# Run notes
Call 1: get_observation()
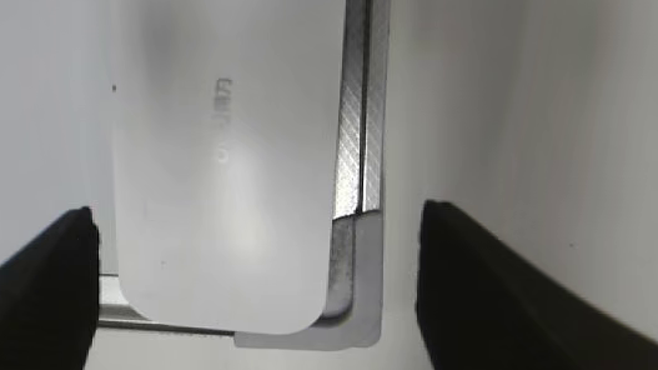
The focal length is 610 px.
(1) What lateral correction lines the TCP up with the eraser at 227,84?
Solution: left: 0.006 m
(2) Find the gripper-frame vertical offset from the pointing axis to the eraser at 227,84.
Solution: up: 0.013 m
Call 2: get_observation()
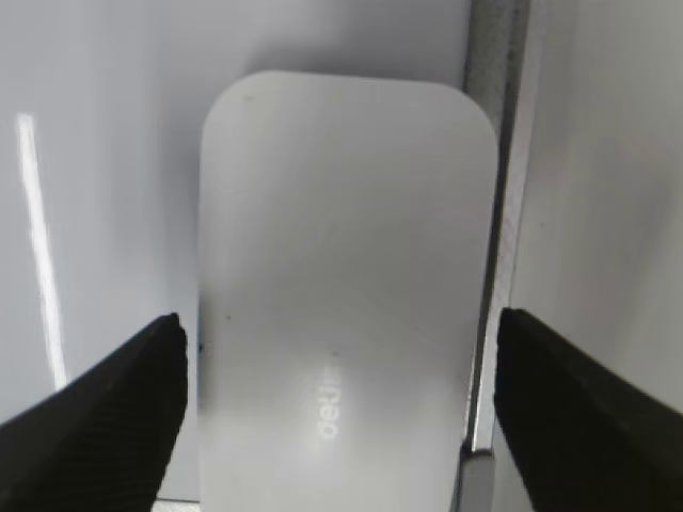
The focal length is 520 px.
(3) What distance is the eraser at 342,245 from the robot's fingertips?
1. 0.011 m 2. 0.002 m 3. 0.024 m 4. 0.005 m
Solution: 3
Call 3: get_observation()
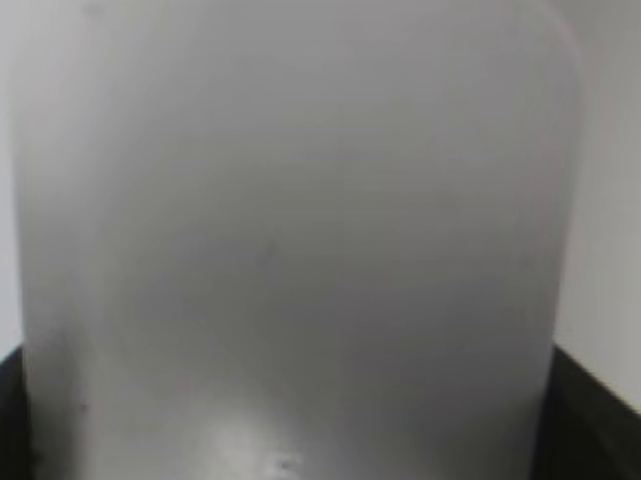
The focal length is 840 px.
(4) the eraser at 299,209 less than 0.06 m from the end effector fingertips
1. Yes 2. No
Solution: 1
